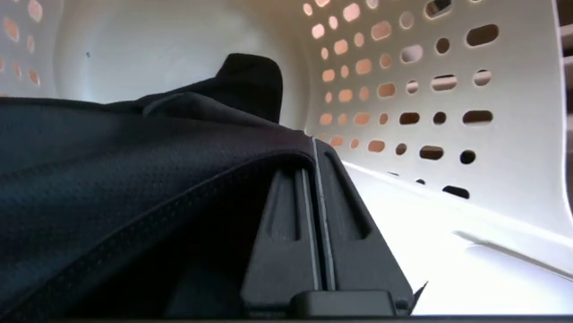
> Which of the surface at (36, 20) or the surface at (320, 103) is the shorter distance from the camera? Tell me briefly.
Closer: the surface at (36, 20)
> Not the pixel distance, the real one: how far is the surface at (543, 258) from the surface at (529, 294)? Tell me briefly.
Roughly 28 millimetres.
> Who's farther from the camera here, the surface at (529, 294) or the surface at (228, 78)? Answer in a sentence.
That's the surface at (228, 78).
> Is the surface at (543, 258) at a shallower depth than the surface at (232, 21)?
Yes.
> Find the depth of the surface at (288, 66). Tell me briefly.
451 millimetres or so.
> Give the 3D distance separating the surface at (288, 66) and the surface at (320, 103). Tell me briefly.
About 78 millimetres apart.
